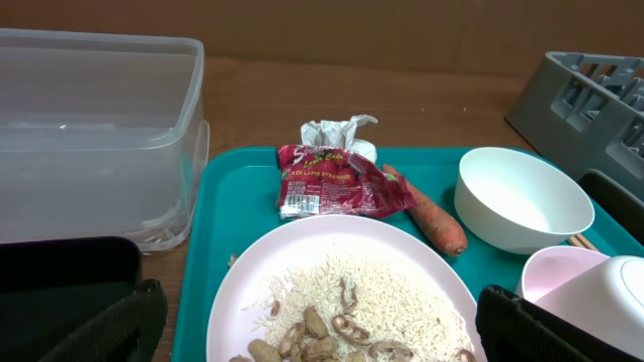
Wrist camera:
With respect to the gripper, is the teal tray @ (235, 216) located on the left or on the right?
left

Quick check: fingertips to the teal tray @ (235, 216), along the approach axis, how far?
~0.184 meters

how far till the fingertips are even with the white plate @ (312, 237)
~0.152 meters

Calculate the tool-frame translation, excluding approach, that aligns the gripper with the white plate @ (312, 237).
0.009 meters left, 0.089 meters down

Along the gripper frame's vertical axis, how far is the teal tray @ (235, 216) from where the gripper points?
0.088 meters down

